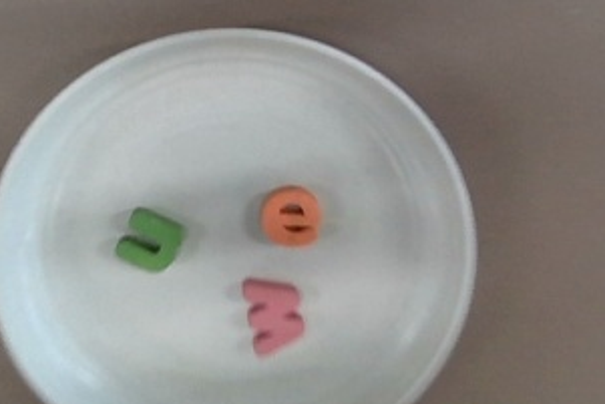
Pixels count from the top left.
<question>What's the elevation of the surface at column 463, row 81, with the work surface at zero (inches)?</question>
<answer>0.0</answer>
